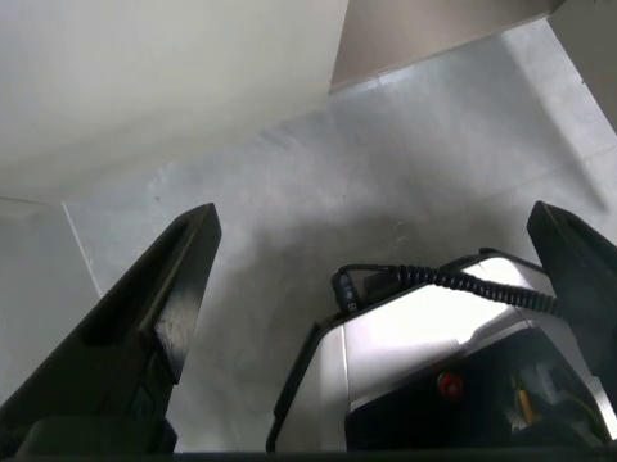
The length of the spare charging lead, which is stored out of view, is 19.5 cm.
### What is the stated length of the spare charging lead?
19.5 cm

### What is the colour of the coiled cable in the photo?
The coiled cable is black.

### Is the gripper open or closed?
The gripper is open.

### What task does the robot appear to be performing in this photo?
Possibly moving across a floor

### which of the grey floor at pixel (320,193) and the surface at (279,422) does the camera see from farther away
The grey floor at pixel (320,193)

